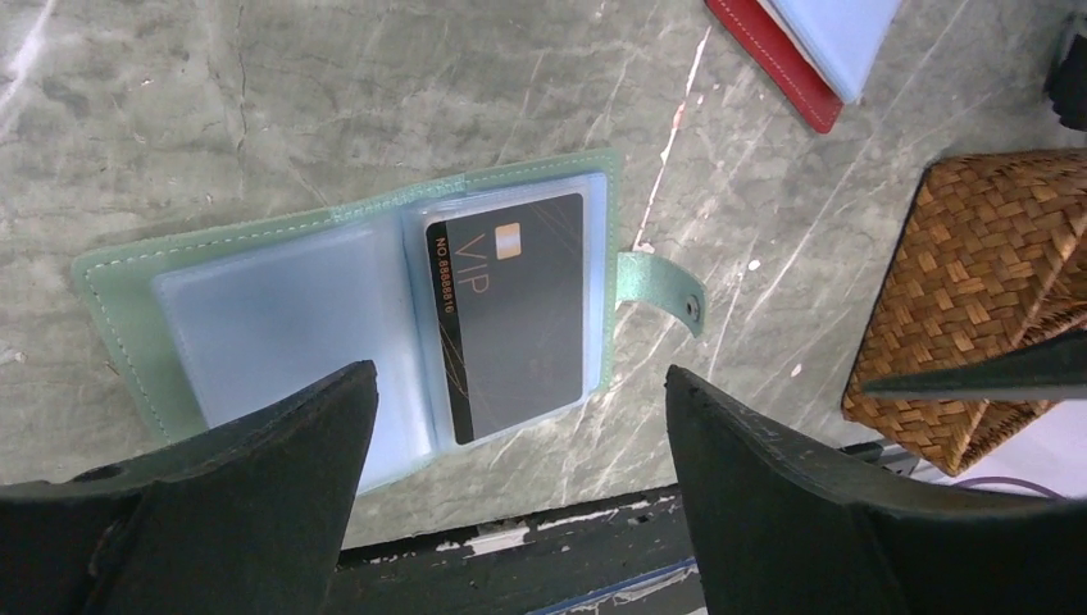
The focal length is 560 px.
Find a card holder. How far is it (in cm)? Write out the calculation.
Pixel: (458, 278)
Endpoints: (131, 391), (689, 275)
Span in the image = √((689 − 131)² + (391 − 275)²) = 570 px
True span ≈ 17.9 cm
Distance = focal length × true span ÷ span in the image = 560 × 17.9 ÷ 570 = 17.6 cm
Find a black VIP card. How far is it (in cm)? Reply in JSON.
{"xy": [508, 253], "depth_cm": 17.7}
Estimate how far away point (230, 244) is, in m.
0.145
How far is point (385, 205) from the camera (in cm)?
15.9
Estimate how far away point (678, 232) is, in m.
0.237
